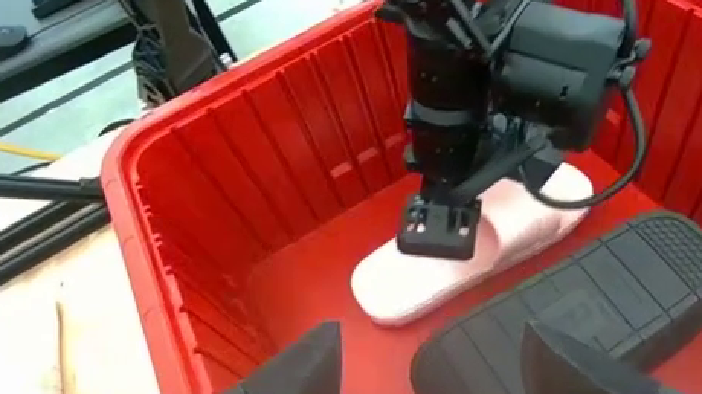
To wedge a folded napkin into the gap between the black slide located at (579, 304) and the pink slide located at (426, 289), which side of the pink slide located at (426, 289) should it go against, from the camera's view: left or right?
right

For a person facing the camera, which one is on their right, the black slide located at (579, 304) or the pink slide located at (426, 289)?
the pink slide

